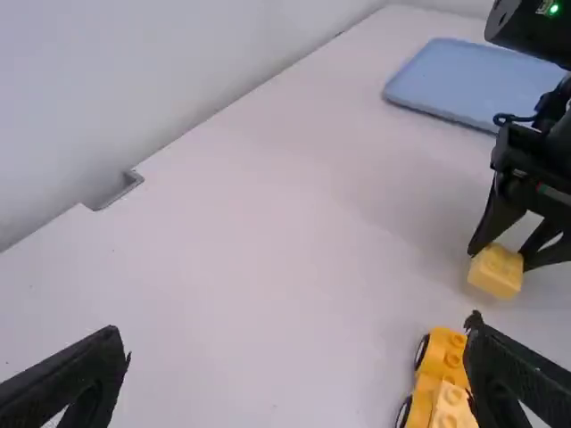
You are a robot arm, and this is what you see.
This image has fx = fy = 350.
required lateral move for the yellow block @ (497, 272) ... right
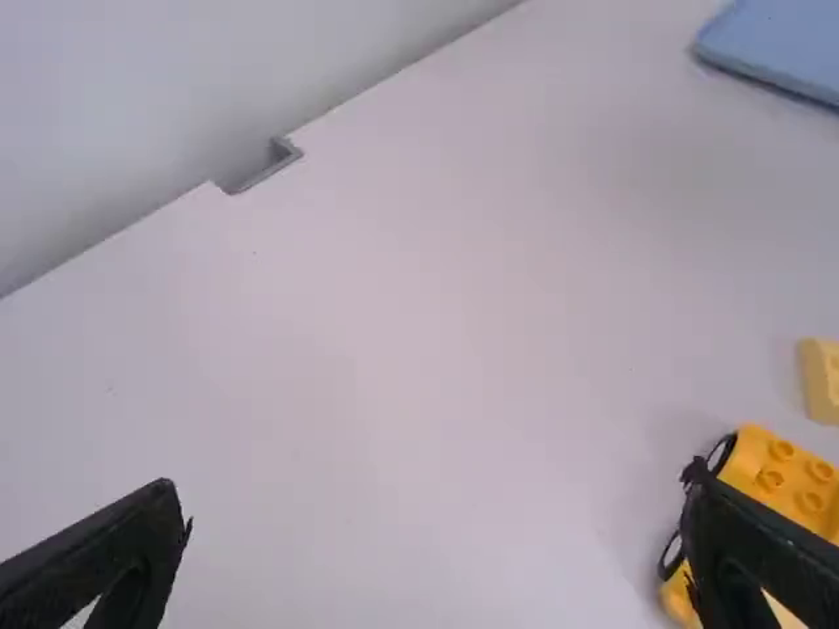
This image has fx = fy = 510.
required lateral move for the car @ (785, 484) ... right
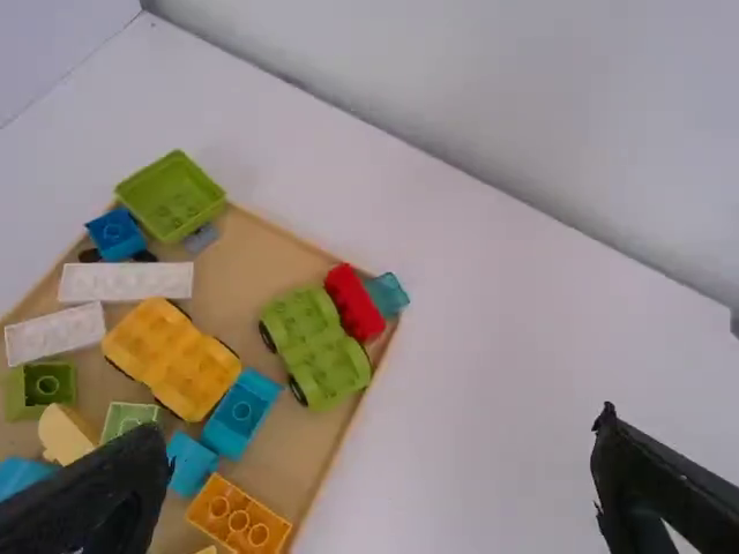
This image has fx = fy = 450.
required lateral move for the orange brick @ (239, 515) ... left
